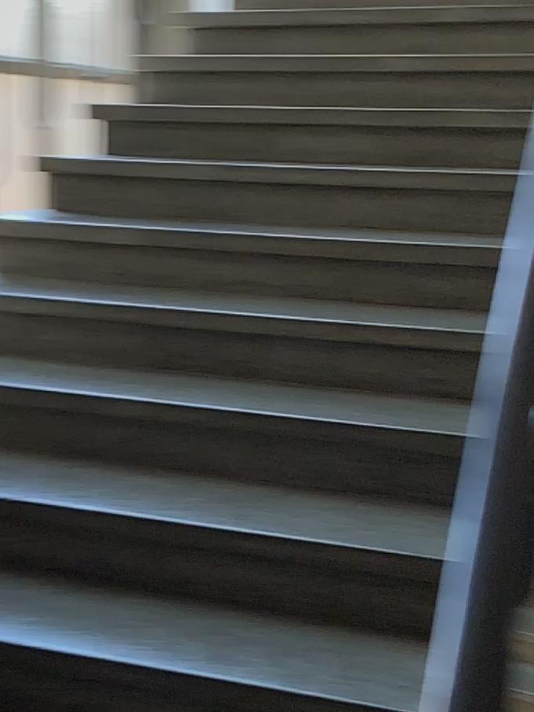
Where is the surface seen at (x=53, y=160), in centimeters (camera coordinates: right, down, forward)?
(-65, -60, 384)

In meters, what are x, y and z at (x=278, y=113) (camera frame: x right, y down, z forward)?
(0.03, -0.73, 3.83)

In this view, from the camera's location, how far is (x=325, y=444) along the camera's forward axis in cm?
261

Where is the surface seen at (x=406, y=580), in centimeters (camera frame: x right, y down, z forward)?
(25, 40, 226)

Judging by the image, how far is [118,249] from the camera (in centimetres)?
333

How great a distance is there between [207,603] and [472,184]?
1.44m

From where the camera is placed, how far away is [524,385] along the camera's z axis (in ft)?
7.16

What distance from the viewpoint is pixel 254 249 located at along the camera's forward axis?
3225 millimetres

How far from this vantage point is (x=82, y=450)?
273 cm

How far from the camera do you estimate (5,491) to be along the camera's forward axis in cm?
250

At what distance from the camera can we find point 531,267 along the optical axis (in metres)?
2.48

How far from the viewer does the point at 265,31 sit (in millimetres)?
4335

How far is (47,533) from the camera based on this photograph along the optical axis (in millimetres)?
2455
